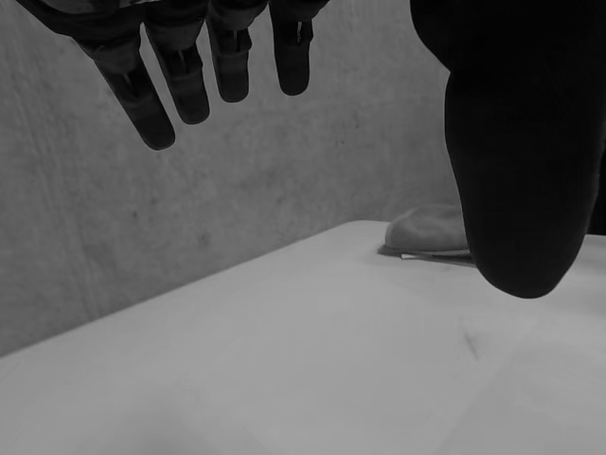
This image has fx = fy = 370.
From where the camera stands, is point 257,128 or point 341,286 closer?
Should be point 341,286.
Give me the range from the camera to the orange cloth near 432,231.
Maybe 0.612 m.
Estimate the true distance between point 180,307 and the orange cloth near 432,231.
Roughly 0.429 m.
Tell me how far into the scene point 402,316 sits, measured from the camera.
It's 0.452 m away.
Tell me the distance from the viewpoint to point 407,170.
Point 407,170 sits about 1.167 m away.
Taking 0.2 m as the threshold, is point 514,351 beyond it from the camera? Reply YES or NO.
YES
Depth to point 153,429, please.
It's about 0.330 m away.
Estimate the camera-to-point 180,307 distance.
Its depth is about 0.598 m.
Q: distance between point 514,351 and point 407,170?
Approximately 0.875 m.
